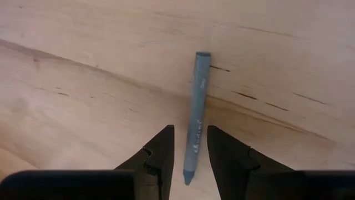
Q: In this picture, how far from the camera is point (110,67)?
A: ~12.0 centimeters
Q: For this image, determine the depth of the grey-green crayon at (196,116).
A: ~10.5 centimeters
Q: Please tell me the depth of point (352,31) as seen from the camera.
A: ~7.1 centimeters
Q: Does point (336,37) or point (260,147) sit farther from the camera?
A: point (260,147)
Q: What's the distance from my viewpoint to point (333,186)?
A: ~3.6 centimeters
